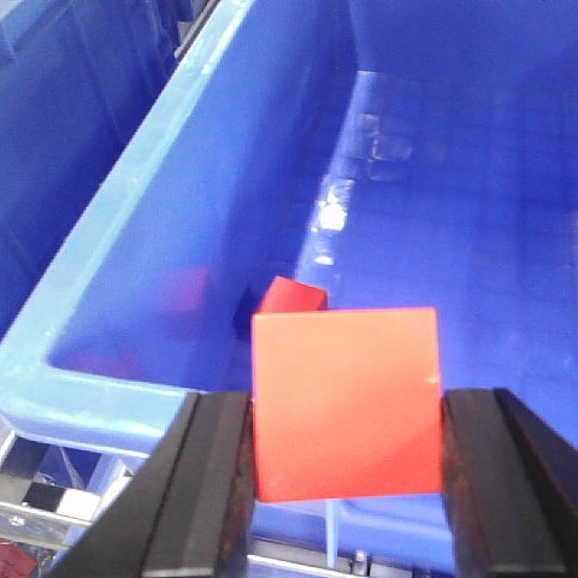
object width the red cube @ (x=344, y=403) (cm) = 3.3
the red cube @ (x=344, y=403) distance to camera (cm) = 10.5
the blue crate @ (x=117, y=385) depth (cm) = 19.0
